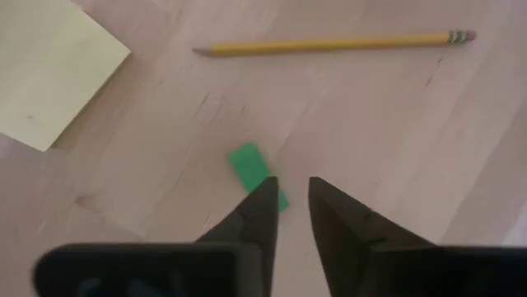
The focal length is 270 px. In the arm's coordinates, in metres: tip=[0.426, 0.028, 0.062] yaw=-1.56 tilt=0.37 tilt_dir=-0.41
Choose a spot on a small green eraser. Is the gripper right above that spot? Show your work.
Small green eraser: pixel (251, 168)
Where the gripper would land: (263, 172)
Error right in the image: about -0.007 m
Error up in the image: about 0.002 m
Image right, in the arm's axes = (cos(yaw), sin(yaw)) = (cos(-1.56), sin(-1.56)) = (0.011, -1.000)
Image up, in the arm's axes = (-sin(yaw), cos(yaw)) = (1.000, 0.011)
Move = error right * image right + error up * image up = -0.007 * (0.011, -1.000) + 0.002 * (1.000, 0.011) = (0.002, 0.007) m
Goal = tip + move = (0.426, 0.028) + (0.002, 0.007) = (0.428, 0.035) m
Distance to move = sqrt(0.002^2 + 0.007^2) = 0.007 m
Lined up (within 0.02 m)? 0.007 < 0.02, so yes
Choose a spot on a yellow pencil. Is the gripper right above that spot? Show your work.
Yellow pencil: pixel (328, 43)
Where the gripper would land: (263, 172)
Error right in the image: about 0.041 m
Error up in the image: about 0.083 m
Image right, in the arm's axes = (cos(yaw), sin(yaw)) = (cos(-1.56), sin(-1.56)) = (0.011, -1.000)
Image up, in the arm's axes = (-sin(yaw), cos(yaw)) = (1.000, 0.011)
Move = error right * image right + error up * image up = 0.041 * (0.011, -1.000) + 0.083 * (1.000, 0.011) = (0.083, -0.040) m
Goal = tip + move = (0.426, 0.028) + (0.083, -0.040) = (0.509, -0.012) m
Distance to move = sqrt(0.083^2 + (-0.040)^2) = 0.092 m
Lined up (within 0.02 m)? 0.092 >= 0.02, so no
